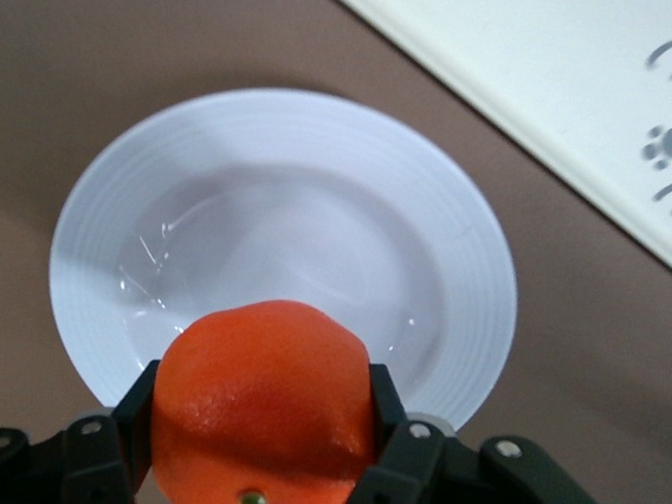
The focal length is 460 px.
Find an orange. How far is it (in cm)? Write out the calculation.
Pixel: (263, 406)
Edge pixels: (154, 402), (370, 402)
Apparent span = 370 - 154 = 216 px
Actual span ≈ 6.0 cm
Distance = focal length · actual span / apparent span = 460 · 6.0 / 216 = 12.8 cm
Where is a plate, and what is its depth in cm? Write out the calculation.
Pixel: (241, 196)
Edge pixels: (54, 238), (513, 267)
Apparent span = √((513 - 54)² + (267 - 238)²) = 460 px
Actual span ≈ 20.8 cm
Distance = focal length · actual span / apparent span = 460 · 20.8 / 460 = 20.8 cm
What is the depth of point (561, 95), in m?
0.193
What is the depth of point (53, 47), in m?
0.205
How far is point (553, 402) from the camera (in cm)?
25.5
